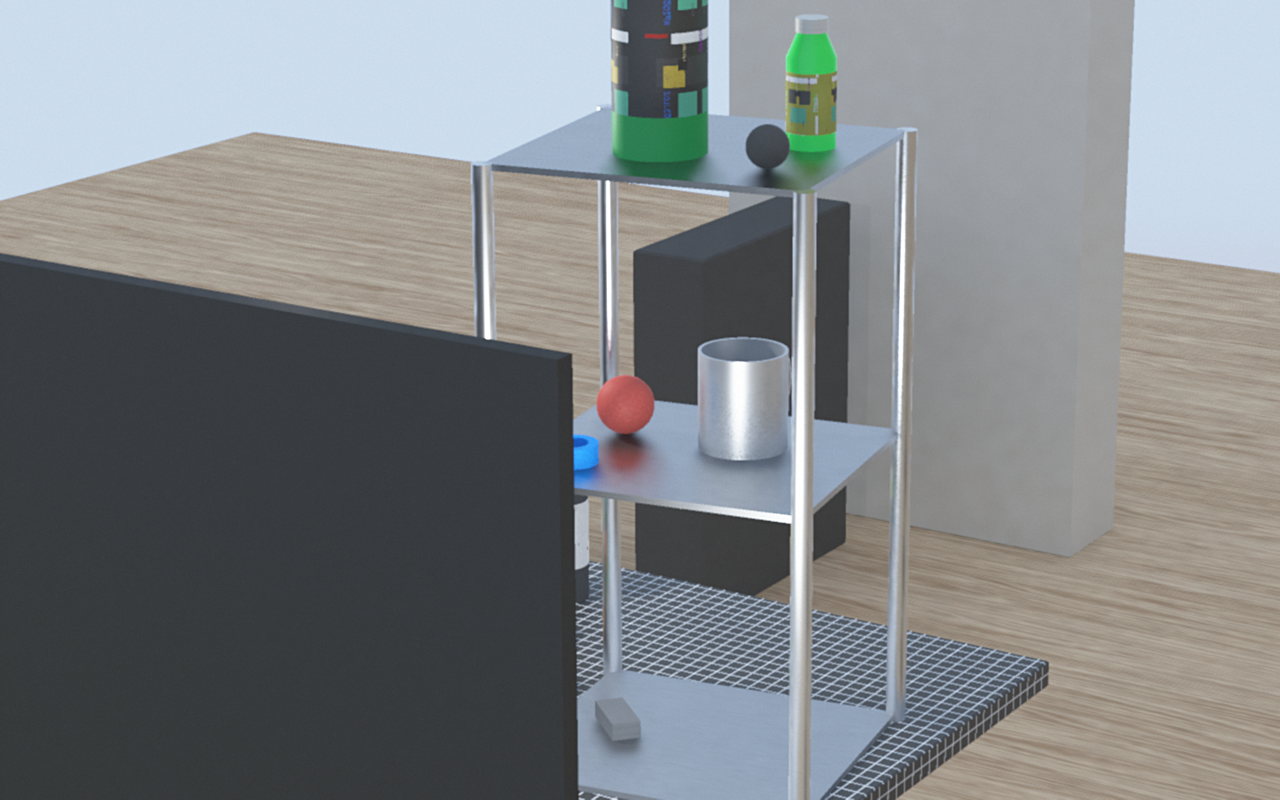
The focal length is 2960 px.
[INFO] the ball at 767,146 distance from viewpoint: 2.60 m
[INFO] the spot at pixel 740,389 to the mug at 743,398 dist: 0.01 m
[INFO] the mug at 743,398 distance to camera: 2.77 m
